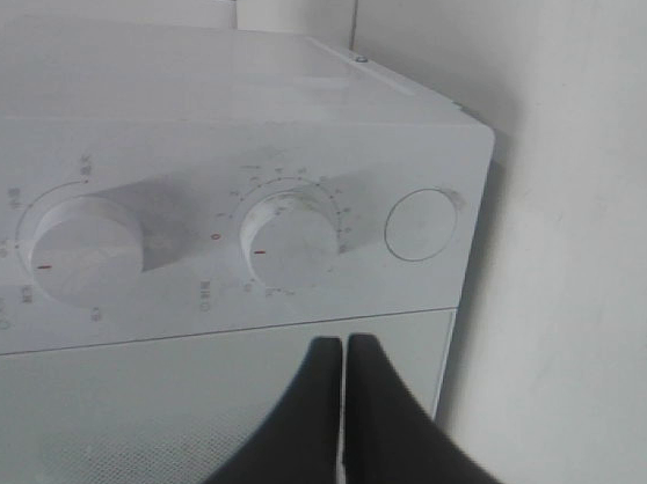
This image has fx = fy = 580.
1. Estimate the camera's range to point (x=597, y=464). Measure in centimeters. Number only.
23
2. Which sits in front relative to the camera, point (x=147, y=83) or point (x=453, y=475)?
point (x=453, y=475)
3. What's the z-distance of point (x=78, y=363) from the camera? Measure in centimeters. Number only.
24
